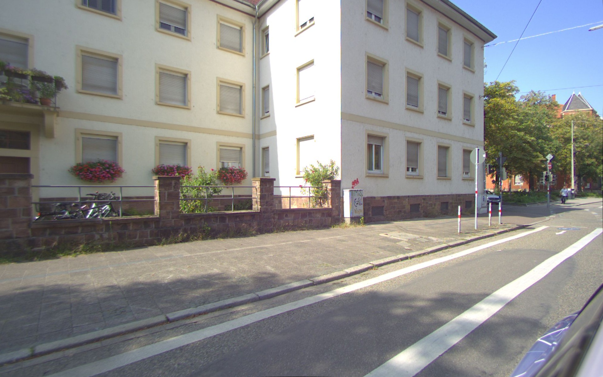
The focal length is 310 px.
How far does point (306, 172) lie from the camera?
38.6 feet

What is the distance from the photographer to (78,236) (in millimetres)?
6595

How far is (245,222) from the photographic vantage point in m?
9.01

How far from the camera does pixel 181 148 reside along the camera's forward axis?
14.0 meters

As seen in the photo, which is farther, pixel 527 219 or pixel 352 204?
pixel 527 219

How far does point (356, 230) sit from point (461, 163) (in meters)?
10.1

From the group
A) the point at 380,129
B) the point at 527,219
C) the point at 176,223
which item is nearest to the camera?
the point at 176,223

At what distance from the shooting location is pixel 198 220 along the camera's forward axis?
27.0 ft

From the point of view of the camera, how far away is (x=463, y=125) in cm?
1711

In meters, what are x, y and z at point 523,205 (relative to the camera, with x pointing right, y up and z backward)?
(18.58, -1.65, -25.67)

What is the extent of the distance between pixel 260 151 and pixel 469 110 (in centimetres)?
1207

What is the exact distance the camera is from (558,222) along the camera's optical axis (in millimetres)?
14005

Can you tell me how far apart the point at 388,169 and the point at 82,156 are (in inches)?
475

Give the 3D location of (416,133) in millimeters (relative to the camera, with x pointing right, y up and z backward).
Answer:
(5472, 2306, -14366)

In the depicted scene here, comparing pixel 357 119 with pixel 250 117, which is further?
pixel 250 117

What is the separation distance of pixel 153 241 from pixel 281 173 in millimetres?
7818

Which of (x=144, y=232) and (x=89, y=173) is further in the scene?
(x=89, y=173)

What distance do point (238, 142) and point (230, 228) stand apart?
7588 millimetres

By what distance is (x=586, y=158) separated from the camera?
48.9m

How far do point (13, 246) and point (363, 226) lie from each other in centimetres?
929

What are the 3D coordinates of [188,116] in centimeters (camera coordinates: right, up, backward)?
(-492, 298, -1403)

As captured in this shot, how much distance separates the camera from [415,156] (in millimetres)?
14601

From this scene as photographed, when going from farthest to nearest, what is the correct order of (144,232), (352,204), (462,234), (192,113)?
1. (192,113)
2. (352,204)
3. (462,234)
4. (144,232)
